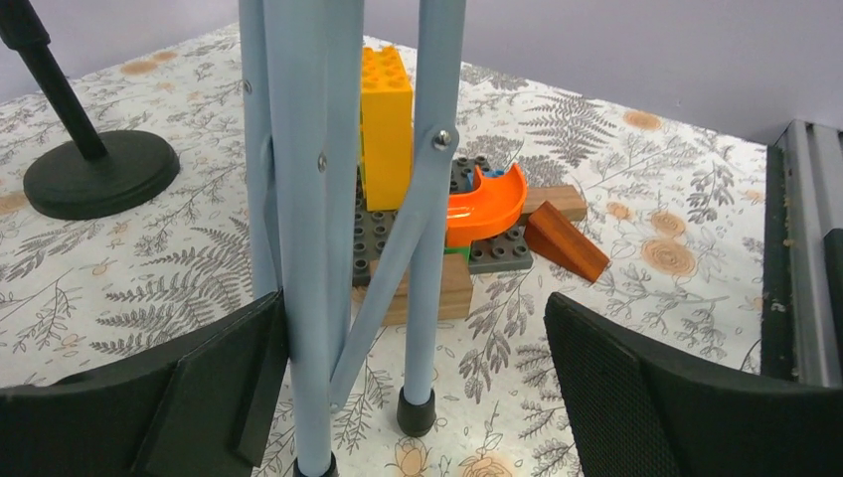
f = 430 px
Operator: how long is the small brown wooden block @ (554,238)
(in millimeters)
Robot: About 63 millimeters
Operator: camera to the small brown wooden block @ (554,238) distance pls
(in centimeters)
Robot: About 30.4 centimeters
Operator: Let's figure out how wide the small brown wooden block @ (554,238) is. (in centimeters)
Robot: About 3.1 centimeters
